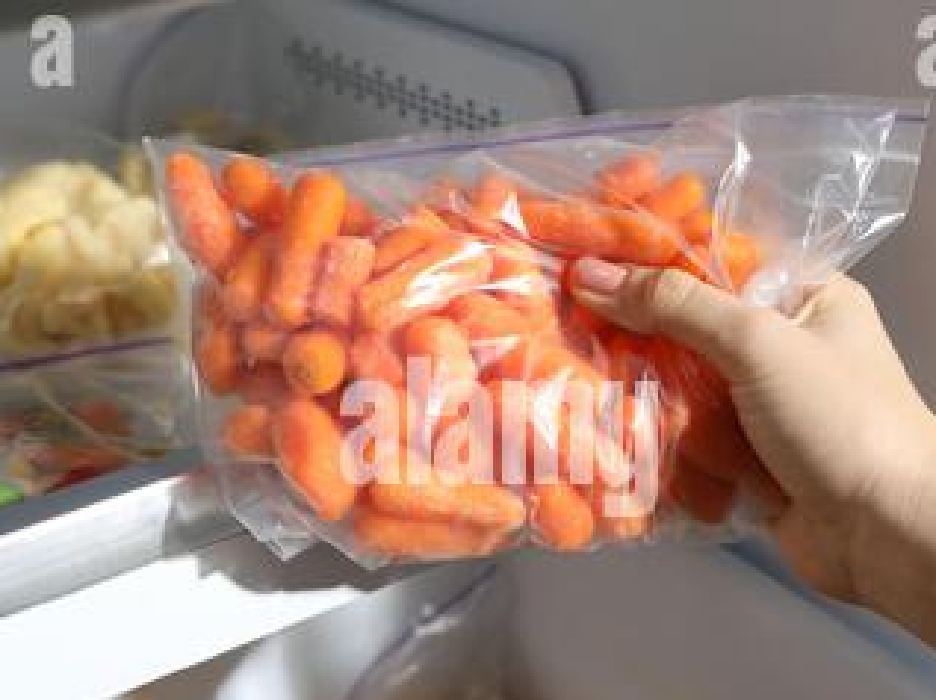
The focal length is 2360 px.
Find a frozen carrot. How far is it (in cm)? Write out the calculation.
Pixel: (302, 243)
Opposite edges: (281, 323), (326, 172)
Size in pixels = √((326 - 281)² + (323 - 172)²) = 158 px
Real size ≈ 5.0 cm
Distance from the camera = focal length × real size / size in pixels = 2360 × 5.0 / 158 = 74.7 cm
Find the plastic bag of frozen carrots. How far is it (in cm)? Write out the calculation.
Pixel: (482, 329)
Opposite edges: (205, 400), (907, 205)
Size in pixels = √((907 - 205)² + (400 - 205)²) = 729 px
Real size ≈ 23.6 cm
Distance from the camera = focal length × real size / size in pixels = 2360 × 23.6 / 729 = 76.4 cm
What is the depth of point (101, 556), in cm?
77.6
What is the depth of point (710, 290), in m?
0.742
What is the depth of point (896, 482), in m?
0.761
